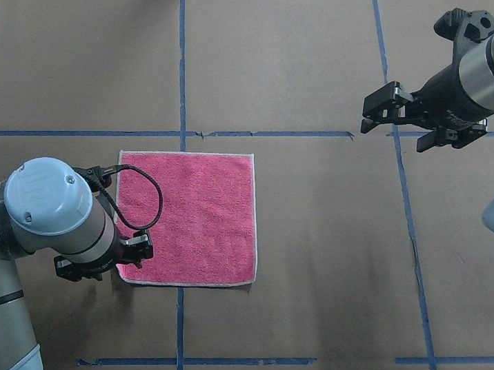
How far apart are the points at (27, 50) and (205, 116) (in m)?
0.38
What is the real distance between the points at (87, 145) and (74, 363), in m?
0.38
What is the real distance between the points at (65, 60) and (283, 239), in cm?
54.2
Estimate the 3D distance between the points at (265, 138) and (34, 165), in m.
0.51
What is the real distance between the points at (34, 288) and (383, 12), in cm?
86.3
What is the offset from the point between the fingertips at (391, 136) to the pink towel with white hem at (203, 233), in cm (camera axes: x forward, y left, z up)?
12.4, 27.1, -15.2
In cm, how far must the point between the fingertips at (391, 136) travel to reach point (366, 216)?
18.9
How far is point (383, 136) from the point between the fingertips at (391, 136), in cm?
20.5
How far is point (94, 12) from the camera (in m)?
0.99
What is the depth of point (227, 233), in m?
0.83
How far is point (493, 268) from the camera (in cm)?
81.5
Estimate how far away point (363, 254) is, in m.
0.82
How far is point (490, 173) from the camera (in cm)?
86.9
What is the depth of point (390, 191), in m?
0.86
